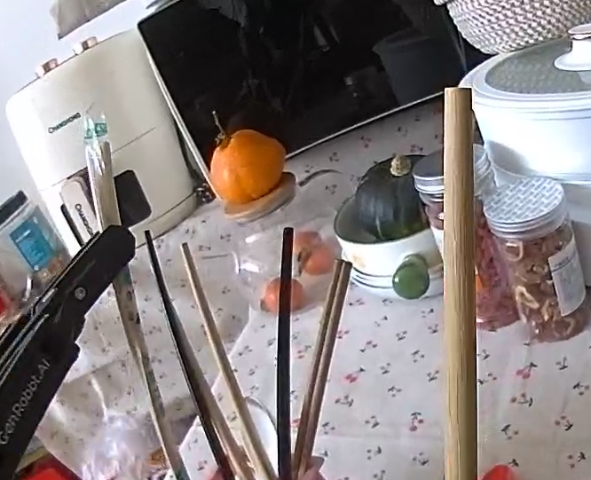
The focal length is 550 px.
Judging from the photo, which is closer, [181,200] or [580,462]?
[580,462]

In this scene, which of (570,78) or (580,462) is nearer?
(580,462)

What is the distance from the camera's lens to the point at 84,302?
0.209 m

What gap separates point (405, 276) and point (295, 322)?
0.174 m

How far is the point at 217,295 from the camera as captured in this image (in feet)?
2.556

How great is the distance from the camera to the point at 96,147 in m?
0.239

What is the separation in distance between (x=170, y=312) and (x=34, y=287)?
23.75 inches

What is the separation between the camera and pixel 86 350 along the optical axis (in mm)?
780

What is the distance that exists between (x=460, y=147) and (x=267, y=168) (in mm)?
447

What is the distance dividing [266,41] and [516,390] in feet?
1.552

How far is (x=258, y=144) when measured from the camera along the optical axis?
21.78 inches

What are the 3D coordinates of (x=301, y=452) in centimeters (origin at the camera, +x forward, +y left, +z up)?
(26.5, 0.0, -10.7)

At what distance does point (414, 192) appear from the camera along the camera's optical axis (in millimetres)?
495

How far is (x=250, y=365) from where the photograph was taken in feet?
1.803

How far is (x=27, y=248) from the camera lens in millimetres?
785

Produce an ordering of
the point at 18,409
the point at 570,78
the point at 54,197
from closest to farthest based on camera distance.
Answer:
the point at 18,409
the point at 570,78
the point at 54,197

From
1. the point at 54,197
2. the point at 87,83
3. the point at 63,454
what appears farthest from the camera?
the point at 63,454

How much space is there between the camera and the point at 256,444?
26.9 centimetres

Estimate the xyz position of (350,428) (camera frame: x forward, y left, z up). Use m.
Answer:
(0.410, -0.041, -0.147)

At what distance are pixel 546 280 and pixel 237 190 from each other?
0.316m

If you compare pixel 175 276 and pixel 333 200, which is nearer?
pixel 333 200

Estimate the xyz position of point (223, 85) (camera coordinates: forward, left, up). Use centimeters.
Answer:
(63.6, 9.4, 18.4)

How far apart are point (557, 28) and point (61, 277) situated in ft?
1.438
